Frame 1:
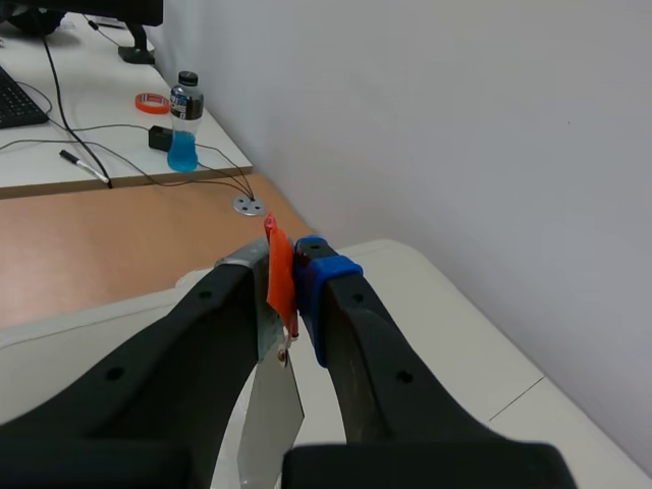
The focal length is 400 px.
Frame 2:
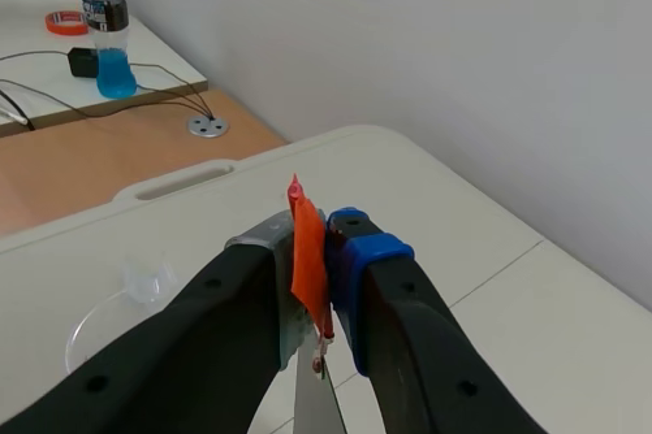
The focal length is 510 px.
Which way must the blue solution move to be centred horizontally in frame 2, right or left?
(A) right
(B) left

A

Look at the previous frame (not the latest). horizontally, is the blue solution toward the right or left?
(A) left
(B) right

A

